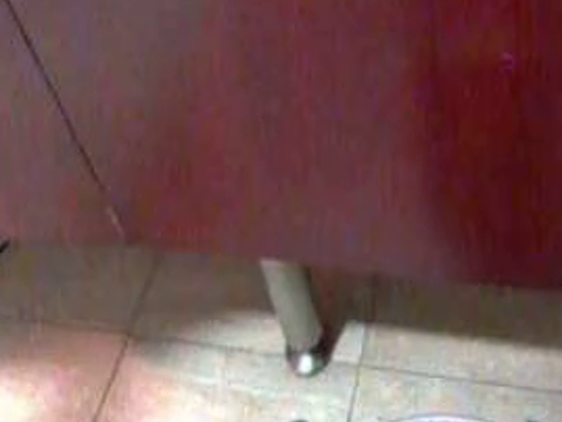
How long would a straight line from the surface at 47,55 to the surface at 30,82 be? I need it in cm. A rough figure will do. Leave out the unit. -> 3
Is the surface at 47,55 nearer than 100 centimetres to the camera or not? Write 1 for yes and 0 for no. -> 1
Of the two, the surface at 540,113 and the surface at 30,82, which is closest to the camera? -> surface at 540,113
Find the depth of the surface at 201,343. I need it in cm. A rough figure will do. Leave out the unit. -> 85
